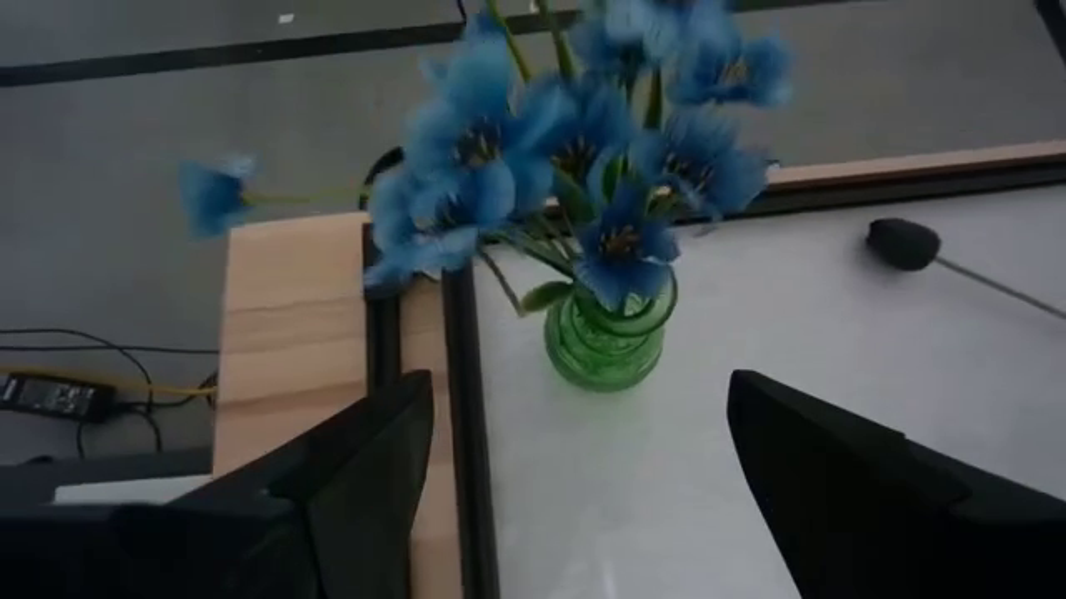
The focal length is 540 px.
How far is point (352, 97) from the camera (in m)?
1.446
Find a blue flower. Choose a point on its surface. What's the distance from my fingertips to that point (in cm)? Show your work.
Where the fingertips would meet: pixel (586, 398), depth ≈ 11.0 cm
Blue flower: pixel (627, 240), depth ≈ 20.7 cm
Ahead = object depth − fingertip depth = 20.7 − 11.0 = 9.7 cm
Right of the fingertips ≈ 2.5 cm
Down from the fingertips ≈ -4.4 cm
Distance = √(ahead² + right² + down²) = √(9.7² + 2.5² + (-4.4)²) = 10.9 cm
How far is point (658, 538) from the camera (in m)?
0.353
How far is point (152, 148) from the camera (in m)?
1.409
